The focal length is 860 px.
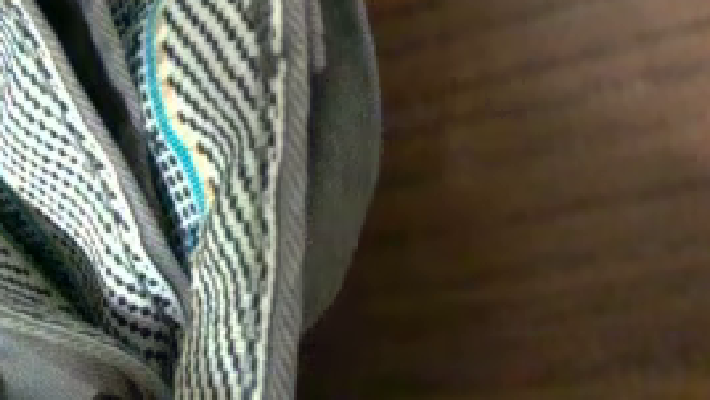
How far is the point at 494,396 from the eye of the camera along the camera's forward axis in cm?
10.4

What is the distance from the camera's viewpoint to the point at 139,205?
0.094 m

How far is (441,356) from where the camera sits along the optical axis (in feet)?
0.351

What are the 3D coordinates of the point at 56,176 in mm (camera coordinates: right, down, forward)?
(-35, -3, 98)

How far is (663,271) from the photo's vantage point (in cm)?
10.2

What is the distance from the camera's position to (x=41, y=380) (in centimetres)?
10.6

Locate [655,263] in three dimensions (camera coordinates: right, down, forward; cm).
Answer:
(3.2, 0.7, 10.2)

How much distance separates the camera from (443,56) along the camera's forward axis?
116 mm

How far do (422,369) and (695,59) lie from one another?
4.8 cm

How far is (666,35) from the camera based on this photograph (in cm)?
10.7

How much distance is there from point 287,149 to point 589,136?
4.1cm

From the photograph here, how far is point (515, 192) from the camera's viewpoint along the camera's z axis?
0.109 meters

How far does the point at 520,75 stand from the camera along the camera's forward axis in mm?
112

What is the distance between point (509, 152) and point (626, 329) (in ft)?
0.079

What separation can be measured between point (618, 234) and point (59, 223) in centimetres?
6.4

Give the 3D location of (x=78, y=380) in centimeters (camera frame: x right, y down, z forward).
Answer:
(-3.4, 2.2, 10.2)

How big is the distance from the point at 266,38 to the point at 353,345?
0.043 meters
